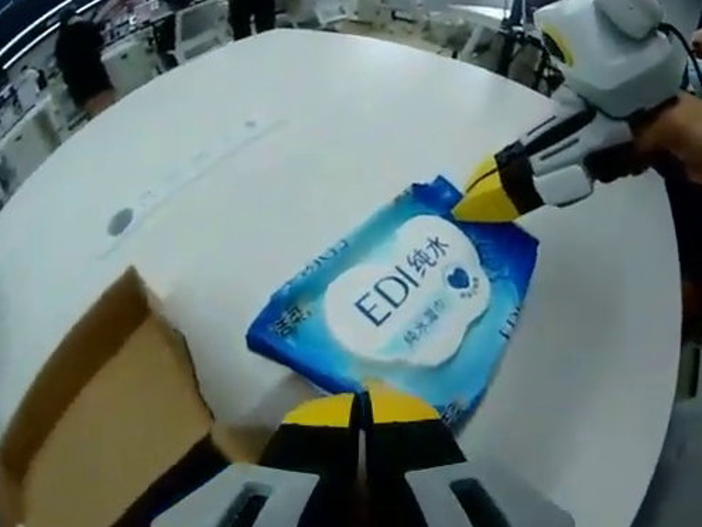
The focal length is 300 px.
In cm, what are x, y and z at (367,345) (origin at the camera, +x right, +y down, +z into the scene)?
(0.8, 4.0, 14.2)

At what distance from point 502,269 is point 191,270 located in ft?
0.801

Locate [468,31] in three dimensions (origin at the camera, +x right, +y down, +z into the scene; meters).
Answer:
(0.848, -1.714, 1.585)

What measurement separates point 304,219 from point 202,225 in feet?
0.332

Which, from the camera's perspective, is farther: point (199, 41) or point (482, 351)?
point (199, 41)

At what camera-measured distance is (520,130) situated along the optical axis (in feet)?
1.149

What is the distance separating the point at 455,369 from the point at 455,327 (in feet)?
0.078

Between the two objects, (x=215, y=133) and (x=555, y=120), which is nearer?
(x=555, y=120)

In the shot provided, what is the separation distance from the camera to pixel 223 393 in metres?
0.176

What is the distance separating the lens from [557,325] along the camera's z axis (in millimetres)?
193

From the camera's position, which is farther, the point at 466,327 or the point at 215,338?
the point at 215,338

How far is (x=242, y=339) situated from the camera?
19.8 centimetres

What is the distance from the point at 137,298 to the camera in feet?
0.608

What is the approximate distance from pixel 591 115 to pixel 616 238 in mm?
210

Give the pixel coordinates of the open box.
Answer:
(99, 438)

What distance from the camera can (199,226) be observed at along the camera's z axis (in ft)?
0.849

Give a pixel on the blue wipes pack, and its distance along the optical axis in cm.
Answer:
(406, 293), 16.1 cm

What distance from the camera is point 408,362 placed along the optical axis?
140 mm

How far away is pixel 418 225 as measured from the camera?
18.8cm
